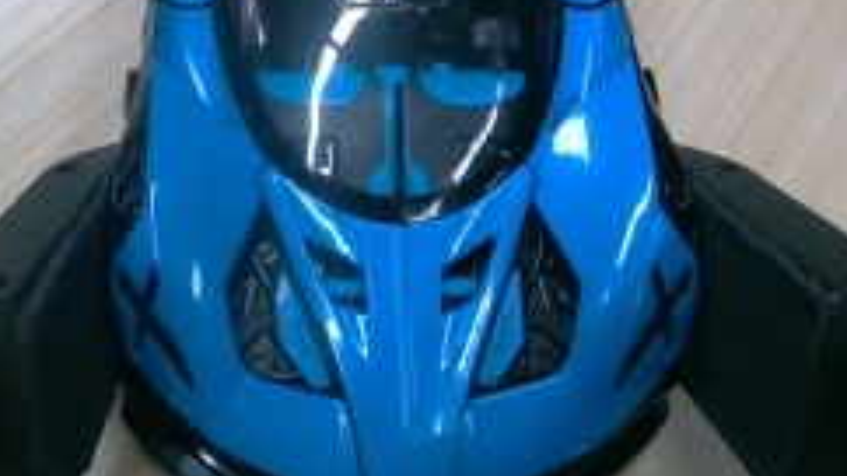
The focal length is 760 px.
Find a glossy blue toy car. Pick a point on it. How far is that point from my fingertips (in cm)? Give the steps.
Where the fingertips would meet: pixel (380, 197), depth ≈ 11.4 cm
Glossy blue toy car: pixel (404, 236), depth ≈ 7.8 cm
Forward = object depth - fingertip depth = 7.8 - 11.4 = -3.6 cm
Right of the fingertips ≈ -0.1 cm
Down from the fingertips ≈ 0.2 cm
Straight-line distance = √(forward² + right² + down²) = √((-3.6)² + (-0.1)² + 0.2²) = 3.6 cm
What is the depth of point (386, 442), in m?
0.072
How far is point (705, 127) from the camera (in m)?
0.120
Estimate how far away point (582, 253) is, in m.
0.077
